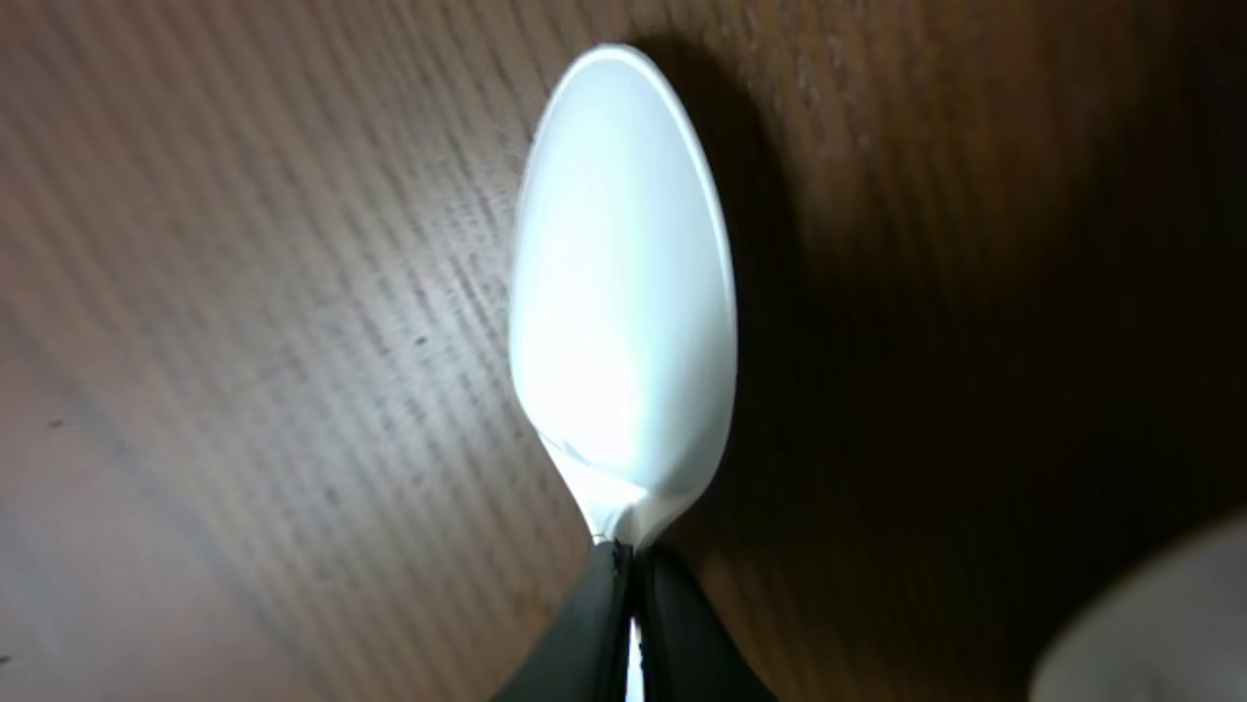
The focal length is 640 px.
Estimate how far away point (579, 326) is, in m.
0.086
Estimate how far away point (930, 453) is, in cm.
9.1
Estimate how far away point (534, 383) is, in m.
0.091
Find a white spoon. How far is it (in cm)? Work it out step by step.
Pixel: (620, 289)
Edges: (513, 296), (733, 296)
Size in the image = 733 − 513 = 220 px
Physical size ≈ 3.0 cm
Distance = focal length × physical size ÷ size in the image = 640 × 3.0 ÷ 220 = 8.7 cm
